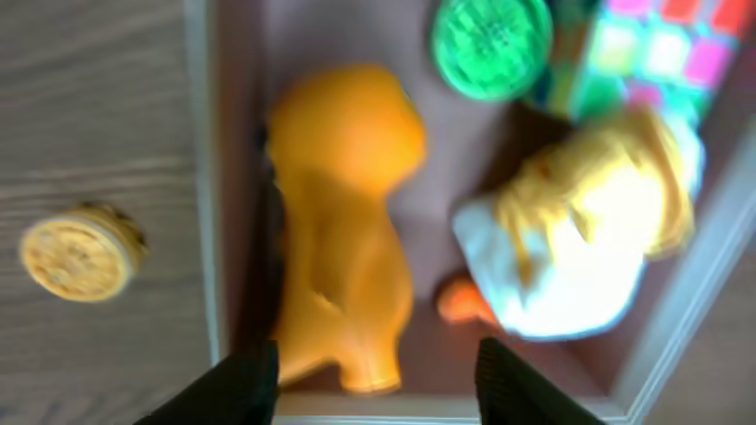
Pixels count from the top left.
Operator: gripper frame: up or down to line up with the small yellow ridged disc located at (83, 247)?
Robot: down
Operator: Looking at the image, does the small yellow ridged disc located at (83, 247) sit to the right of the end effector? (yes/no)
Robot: no
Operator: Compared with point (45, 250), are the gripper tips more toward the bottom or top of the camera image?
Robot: bottom
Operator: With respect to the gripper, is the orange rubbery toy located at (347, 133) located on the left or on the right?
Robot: left
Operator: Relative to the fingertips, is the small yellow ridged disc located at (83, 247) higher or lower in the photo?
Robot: higher
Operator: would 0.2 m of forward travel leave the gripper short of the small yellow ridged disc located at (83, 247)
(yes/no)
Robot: no
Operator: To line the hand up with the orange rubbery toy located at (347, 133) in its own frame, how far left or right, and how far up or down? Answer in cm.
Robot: 1.1 cm to the left; 3.5 cm up
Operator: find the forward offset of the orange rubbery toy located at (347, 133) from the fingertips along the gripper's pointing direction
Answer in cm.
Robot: 7.3 cm
